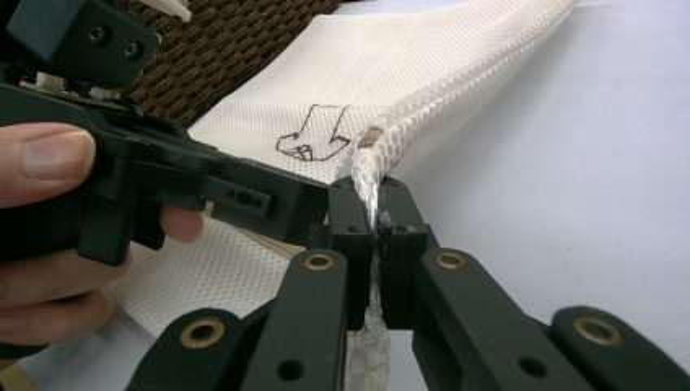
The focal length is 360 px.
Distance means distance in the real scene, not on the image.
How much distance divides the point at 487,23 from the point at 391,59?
8.8 cm

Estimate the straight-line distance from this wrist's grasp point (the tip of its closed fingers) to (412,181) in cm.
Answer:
9.5

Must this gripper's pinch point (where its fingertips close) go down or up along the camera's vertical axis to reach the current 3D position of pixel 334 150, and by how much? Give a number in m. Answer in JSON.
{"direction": "up", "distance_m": 0.036}

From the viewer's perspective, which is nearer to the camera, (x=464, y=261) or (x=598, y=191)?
(x=464, y=261)

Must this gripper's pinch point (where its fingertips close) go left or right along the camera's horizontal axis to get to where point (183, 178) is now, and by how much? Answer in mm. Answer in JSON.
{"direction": "left", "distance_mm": 62}

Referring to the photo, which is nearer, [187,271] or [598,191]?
[598,191]

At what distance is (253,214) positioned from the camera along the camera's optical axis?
12.5 cm

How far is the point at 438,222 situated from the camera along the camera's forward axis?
175mm

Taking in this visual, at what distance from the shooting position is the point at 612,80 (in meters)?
0.211

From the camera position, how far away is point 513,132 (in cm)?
20.4

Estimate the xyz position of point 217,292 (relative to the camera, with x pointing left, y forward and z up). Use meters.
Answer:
(0.068, 0.189, -0.052)

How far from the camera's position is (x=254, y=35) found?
1.269 feet

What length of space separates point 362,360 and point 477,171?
134 mm

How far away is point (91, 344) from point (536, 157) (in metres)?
0.259

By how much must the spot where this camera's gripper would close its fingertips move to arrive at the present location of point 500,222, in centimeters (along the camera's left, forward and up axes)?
(-6.4, 5.2, -0.6)

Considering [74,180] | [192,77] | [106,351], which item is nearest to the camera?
[74,180]

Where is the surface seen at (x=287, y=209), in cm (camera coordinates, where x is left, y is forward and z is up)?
(2.0, 12.6, -0.5)

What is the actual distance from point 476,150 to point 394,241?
0.146 meters

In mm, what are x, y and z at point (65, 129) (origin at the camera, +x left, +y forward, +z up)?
(79, 100, 19)

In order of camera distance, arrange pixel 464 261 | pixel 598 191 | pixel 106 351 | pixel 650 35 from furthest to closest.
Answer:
1. pixel 650 35
2. pixel 106 351
3. pixel 598 191
4. pixel 464 261

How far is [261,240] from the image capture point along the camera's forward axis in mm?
196

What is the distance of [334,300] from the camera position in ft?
0.201

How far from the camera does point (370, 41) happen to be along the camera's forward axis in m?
0.356

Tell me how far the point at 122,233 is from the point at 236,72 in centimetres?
29.6

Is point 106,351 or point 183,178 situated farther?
point 106,351

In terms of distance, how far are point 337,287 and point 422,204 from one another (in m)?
0.130

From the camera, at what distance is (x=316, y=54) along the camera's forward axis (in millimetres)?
369
